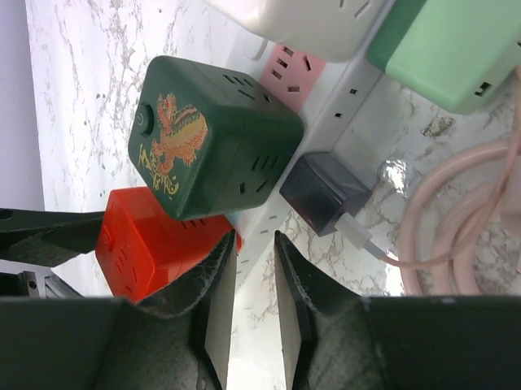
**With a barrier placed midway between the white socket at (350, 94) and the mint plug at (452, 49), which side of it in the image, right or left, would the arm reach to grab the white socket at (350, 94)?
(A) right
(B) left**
B

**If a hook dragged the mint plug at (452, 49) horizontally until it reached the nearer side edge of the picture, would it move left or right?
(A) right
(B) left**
A

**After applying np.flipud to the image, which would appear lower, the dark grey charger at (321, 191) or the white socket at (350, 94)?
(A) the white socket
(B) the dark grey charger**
A

